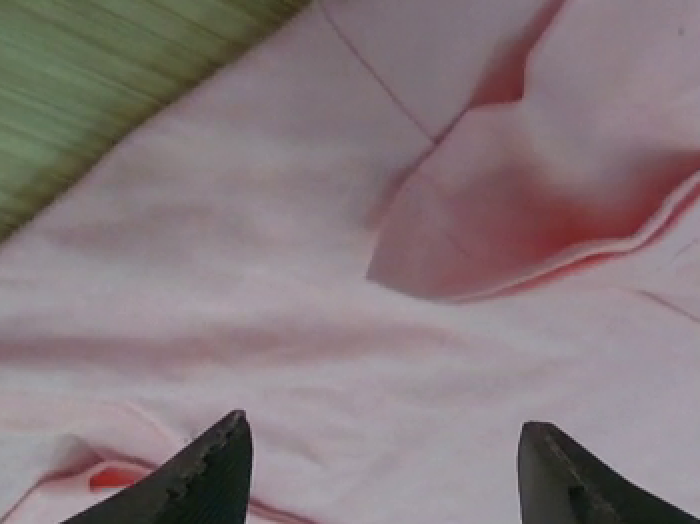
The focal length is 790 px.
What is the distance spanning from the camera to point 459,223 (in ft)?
0.555

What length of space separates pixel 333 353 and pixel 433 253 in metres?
0.042

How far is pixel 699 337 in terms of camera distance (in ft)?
0.706

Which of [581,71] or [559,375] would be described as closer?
[581,71]

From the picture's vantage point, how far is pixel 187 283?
0.570 feet

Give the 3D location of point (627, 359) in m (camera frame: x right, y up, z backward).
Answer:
(0.078, -0.027, -0.216)

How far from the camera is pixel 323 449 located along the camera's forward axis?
22.0 centimetres

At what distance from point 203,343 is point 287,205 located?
0.042 meters

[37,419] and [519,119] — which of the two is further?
[37,419]

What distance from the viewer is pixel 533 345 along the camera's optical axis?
20.6 centimetres

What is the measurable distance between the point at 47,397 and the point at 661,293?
153 mm

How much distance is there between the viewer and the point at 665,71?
0.522ft

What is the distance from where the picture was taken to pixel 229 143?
0.509 ft

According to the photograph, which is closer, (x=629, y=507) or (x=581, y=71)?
(x=629, y=507)

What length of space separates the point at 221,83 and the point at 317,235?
0.131ft

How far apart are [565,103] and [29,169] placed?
0.106 m

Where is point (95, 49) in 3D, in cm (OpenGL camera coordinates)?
(-4.3, 3.6, -14.1)

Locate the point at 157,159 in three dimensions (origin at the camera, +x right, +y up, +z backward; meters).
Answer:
(-0.036, 0.019, -0.153)

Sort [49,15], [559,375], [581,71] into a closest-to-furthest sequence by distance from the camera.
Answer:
[49,15]
[581,71]
[559,375]

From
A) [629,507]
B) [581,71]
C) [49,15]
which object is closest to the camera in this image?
[629,507]

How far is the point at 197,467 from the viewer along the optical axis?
11.2 cm

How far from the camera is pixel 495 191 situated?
169mm

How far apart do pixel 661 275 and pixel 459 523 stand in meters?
0.113
